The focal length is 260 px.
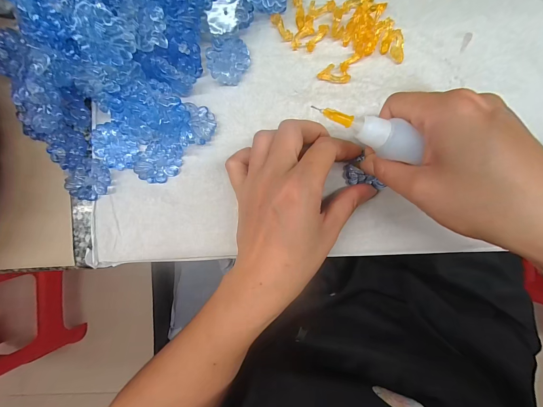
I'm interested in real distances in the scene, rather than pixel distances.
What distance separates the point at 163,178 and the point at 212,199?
42mm

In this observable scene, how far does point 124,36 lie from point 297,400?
26.7 cm

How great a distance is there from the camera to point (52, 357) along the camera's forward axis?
2.998 ft

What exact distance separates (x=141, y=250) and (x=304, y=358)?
6.89 inches

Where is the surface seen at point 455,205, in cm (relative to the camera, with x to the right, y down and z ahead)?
(8.7, 0.1, 12.1)

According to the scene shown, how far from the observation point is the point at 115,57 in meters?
0.17

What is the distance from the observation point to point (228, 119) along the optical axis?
202 mm

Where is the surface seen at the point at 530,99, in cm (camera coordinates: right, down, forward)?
(18.7, -7.6, 18.6)

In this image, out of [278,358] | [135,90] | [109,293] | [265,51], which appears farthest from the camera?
[109,293]

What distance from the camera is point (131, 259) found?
205 millimetres

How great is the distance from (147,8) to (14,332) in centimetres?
151.8

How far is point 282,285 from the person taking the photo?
0.501 ft

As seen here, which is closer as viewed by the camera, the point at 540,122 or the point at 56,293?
the point at 540,122

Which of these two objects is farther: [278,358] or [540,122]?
[278,358]

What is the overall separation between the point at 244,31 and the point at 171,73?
0.219 ft

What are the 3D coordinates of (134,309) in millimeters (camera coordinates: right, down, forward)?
(-609, 471, 1156)

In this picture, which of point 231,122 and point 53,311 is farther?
point 53,311

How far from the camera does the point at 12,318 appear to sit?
1073mm

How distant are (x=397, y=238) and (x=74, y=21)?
0.26 metres

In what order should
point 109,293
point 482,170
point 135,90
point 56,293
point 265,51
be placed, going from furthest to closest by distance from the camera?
point 109,293 > point 56,293 > point 265,51 > point 135,90 > point 482,170

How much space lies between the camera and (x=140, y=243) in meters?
0.21

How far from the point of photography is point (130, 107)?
18.3 cm

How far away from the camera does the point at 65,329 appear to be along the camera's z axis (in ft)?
3.01
